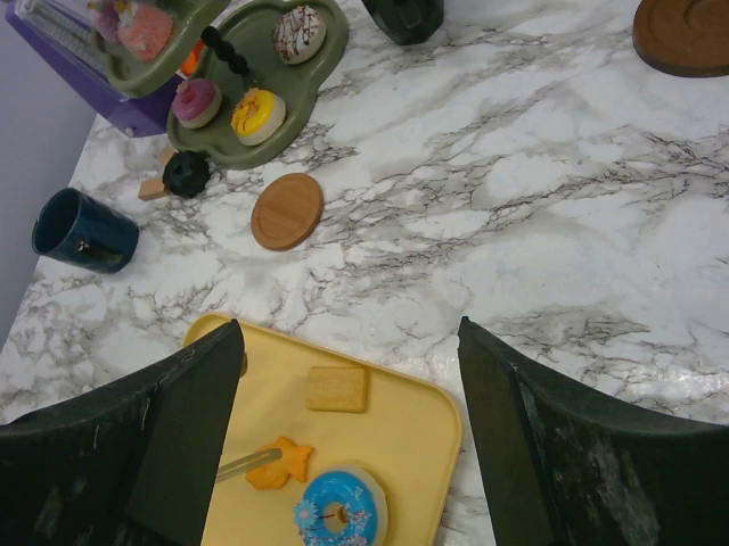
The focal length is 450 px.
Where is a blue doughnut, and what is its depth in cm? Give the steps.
Position in the image: (337, 486)
Endpoints: (297, 506), (385, 506)
Size in pixels = 385 - 297 = 88 px
True size ≈ 6.4 cm
Distance = focal length * true size / size in pixels = 450 * 6.4 / 88 = 32.7 cm
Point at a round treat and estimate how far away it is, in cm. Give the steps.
Position in the image: (196, 105)
Endpoints: (188, 128), (204, 80)
Size in pixels = sqrt((204 - 188)^2 + (128 - 80)^2) = 51 px
True size ≈ 6.7 cm
Distance = focal length * true size / size in pixels = 450 * 6.7 / 51 = 59.1 cm
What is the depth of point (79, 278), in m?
0.625
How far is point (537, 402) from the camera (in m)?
0.083
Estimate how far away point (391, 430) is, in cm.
35.0
